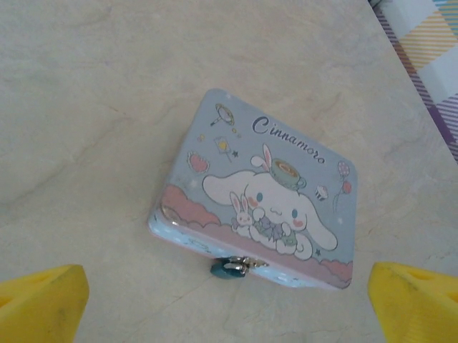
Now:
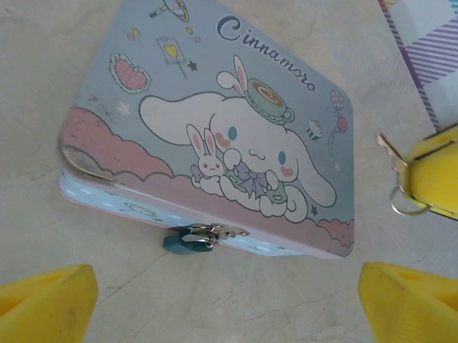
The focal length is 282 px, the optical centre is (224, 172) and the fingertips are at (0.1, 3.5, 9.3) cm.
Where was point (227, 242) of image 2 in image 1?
[256, 272]
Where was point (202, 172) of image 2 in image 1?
[238, 222]
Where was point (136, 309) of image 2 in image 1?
[190, 314]
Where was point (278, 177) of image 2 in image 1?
[290, 227]
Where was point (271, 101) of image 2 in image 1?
[288, 174]
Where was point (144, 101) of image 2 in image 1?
[205, 178]
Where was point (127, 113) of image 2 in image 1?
[196, 186]
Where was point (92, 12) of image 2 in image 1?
[171, 108]
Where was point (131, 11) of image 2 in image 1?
[200, 123]
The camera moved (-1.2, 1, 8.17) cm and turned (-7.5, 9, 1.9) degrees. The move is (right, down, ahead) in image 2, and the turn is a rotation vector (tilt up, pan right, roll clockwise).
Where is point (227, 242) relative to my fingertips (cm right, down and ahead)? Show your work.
Match in image 1: (256, 272)
Lens distortion: small
With the camera's turn undone = (256, 272) rotated by (7.5, -9, -1.9) degrees = (214, 231)
Disparity in x = 214 − 227 = -13 px
Pixels from centre = 214 − 224 = -10 px
Depth = (focal length × move right − pixels from centre × move ahead) / disparity = (282 × (-1.2) − (-10) × 8.17) / (-13) = (-338.4 − (-81.7)) / (-13) = -256.7 / (-13) = 19.7 cm
Right of the camera = (x − centre x) × depth / focal length = (227 − 224) × 19.7 / 282 = 0.2 cm
Down from the camera = (y − centre y) × depth / focal length = (242 − 172) × 19.7 / 282 = 4.9 cm
Offset = (right, down, depth) − fingertips = (0.2, 4.9, 19.7) − (0.1, 3.5, 9.3) = (0.1, 1.4, 10.4) cm
Between the fingers? no
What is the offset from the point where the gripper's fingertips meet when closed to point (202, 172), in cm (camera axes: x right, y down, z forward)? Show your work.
Match in image 1: (238, 222)
Lens distortion: small
With the camera's turn undone = (238, 222) rotated by (7.5, -9, -1.9) degrees = (195, 185)
Disparity in y = 185 − 172 = 13 px
Pixels from centre = 185 − 172 = 13 px
Depth = (focal length × move down − pixels from centre × move ahead) / disparity = (282 × 1 − 13 × 8.17) / 13 = (282 − 106.21) / 13 = 175.79 / 13 = 13.5 cm
Right of the camera = (x − centre x) × depth / focal length = (202 − 224) × 13.5 / 282 = -1.1 cm
Down from the camera = (y − centre y) × depth / focal length = (172 − 172) × 13.5 / 282 = 0.0 cm
Offset = (right, down, depth) − fingertips = (-1.1, 0.0, 13.5) − (0.1, 3.5, 9.3) = (-1.2, -3.5, 4.2) cm
Between the fingers? no
